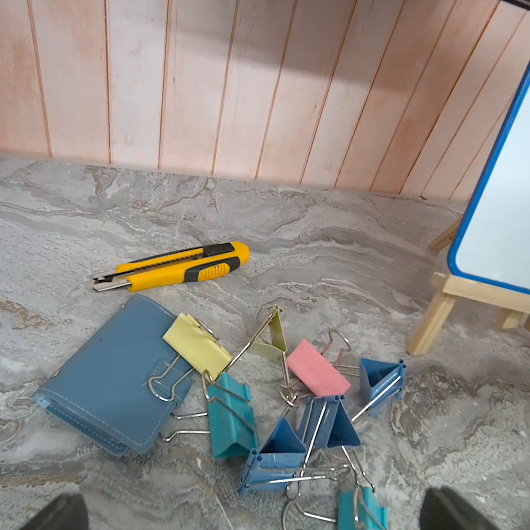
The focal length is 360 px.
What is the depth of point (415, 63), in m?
0.495
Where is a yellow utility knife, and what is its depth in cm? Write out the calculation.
Location: (208, 261)
Opposite edges: (92, 280), (249, 256)
Span in pixels = √((249 − 92)² + (280 − 256)²) = 159 px
Actual span ≈ 14.7 cm
Depth = focal length × actual span ÷ span in pixels = 360 × 14.7 ÷ 159 = 33.3 cm
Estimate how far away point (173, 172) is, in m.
0.506
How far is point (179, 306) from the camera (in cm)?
32.1
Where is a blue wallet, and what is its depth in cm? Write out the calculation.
Location: (99, 394)
Opposite edges: (84, 433), (168, 311)
Span in pixels = √((168 − 84)² + (433 − 311)²) = 148 px
Actual span ≈ 10.3 cm
Depth = focal length × actual span ÷ span in pixels = 360 × 10.3 ÷ 148 = 25.1 cm
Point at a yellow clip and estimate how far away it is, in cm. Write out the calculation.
Location: (187, 337)
Opposite edges: (173, 323), (222, 371)
Span in pixels = √((222 − 173)² + (371 − 323)²) = 69 px
Actual span ≈ 5.0 cm
Depth = focal length × actual span ÷ span in pixels = 360 × 5.0 ÷ 69 = 26.1 cm
